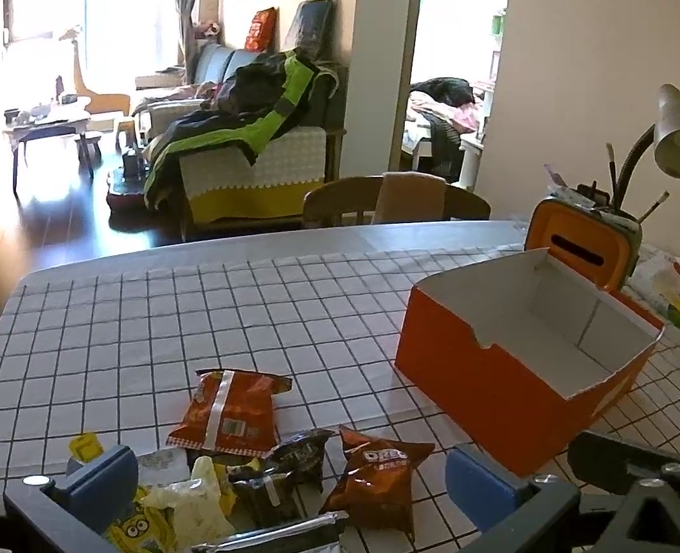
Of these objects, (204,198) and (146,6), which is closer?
(204,198)

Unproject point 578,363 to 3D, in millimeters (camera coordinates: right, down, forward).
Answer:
(333, 111, 603)

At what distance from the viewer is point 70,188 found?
10.204ft

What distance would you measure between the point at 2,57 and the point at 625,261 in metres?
4.914

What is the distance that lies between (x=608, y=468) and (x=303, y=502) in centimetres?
29.9

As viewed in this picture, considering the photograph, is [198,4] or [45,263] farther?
[198,4]

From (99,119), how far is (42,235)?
206.1 centimetres

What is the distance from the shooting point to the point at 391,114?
2.486m

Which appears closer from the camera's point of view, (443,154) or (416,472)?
(416,472)

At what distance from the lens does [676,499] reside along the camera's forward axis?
0.070 meters

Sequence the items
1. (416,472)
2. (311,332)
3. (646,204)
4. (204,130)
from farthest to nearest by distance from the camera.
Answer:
1. (204,130)
2. (646,204)
3. (311,332)
4. (416,472)

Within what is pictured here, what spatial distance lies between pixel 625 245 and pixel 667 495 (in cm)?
73.3

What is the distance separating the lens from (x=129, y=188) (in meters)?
2.629

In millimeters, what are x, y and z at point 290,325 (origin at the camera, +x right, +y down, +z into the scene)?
(-63, 61, 606)

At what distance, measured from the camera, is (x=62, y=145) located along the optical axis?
3.446m

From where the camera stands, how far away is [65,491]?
3.31 inches

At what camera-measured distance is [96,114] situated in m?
4.043

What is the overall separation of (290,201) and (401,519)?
2019 mm

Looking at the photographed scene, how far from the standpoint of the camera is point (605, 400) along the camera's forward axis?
0.460 meters

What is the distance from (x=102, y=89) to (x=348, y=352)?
15.332ft

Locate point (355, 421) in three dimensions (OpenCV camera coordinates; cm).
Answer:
(1.7, 14.7, 47.6)

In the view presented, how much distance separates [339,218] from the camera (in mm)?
1071

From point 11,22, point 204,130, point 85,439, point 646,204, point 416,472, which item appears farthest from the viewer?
point 11,22
